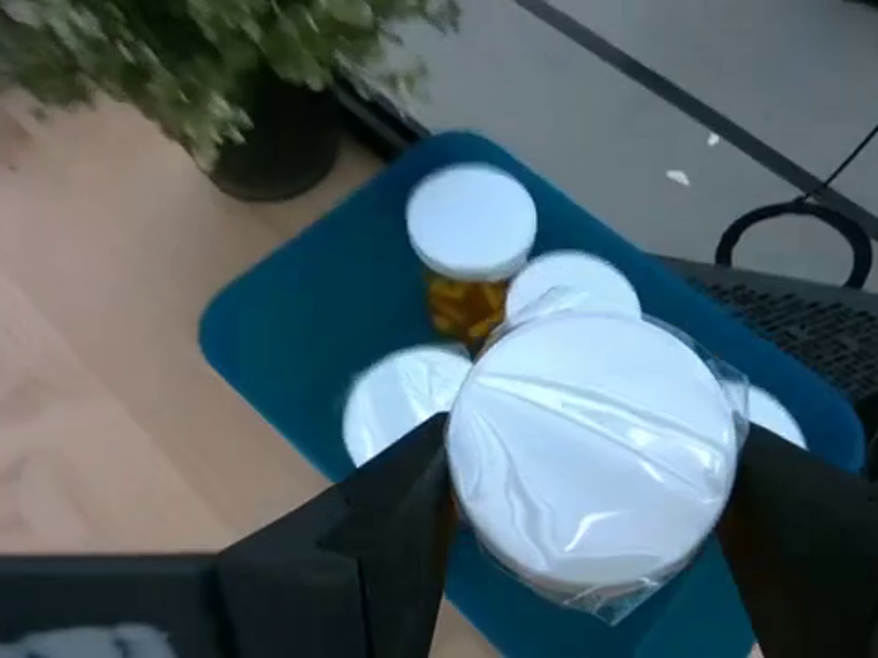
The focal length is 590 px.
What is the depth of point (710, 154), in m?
1.480
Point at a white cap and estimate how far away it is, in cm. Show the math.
Location: (471, 207)
Endpoints: (406, 222), (535, 222)
Size in the image = 535 - 406 = 129 px
Actual size ≈ 4.4 cm
Depth = focal length · actual size / size in the image = 590 · 4.4 / 129 = 20.1 cm
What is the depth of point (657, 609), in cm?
21.7
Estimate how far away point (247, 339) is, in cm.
19.8
